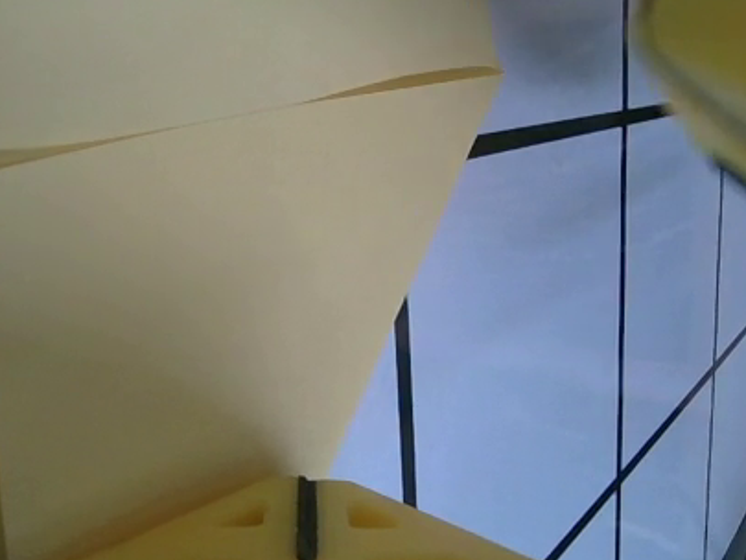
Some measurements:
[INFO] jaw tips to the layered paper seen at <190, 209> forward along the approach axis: 0.3 inches
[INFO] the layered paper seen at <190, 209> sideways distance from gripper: left by 0.5 inches
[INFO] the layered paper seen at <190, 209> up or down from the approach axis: up
